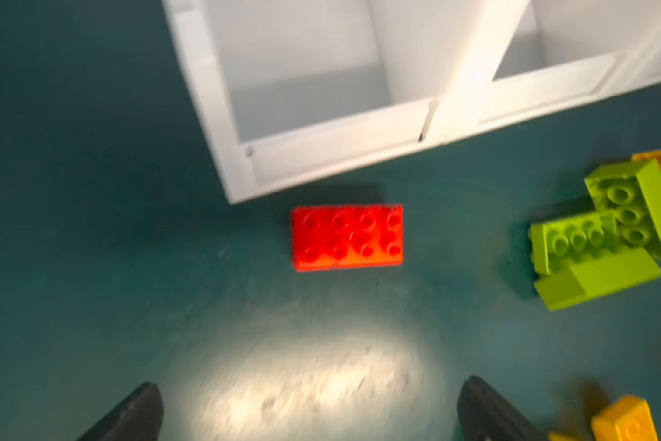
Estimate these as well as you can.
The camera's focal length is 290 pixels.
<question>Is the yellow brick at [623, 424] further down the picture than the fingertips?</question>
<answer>Yes.</answer>
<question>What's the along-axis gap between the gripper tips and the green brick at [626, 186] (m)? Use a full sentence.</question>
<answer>In the pointing direction, the distance still to close between the jaws and the green brick at [626, 186] is 0.126 m.</answer>
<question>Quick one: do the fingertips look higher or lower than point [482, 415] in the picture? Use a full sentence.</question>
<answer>The fingertips are higher in the picture.</answer>
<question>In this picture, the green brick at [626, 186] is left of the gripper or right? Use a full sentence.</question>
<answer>From the hand's current position, the green brick at [626, 186] is to the right.</answer>
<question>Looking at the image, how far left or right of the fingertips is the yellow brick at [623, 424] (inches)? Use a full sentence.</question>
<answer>In the left-right direction, the yellow brick at [623, 424] is displaced from the claw by 9.1 in right.</answer>
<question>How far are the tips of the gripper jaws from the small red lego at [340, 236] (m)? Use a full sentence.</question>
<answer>Right now, the small red lego at [340, 236] is 0.081 m from the gripper tips.</answer>
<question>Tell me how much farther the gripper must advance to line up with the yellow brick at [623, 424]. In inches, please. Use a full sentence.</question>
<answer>The approach depth from the fingertips to the yellow brick at [623, 424] is about 2.5 in.</answer>
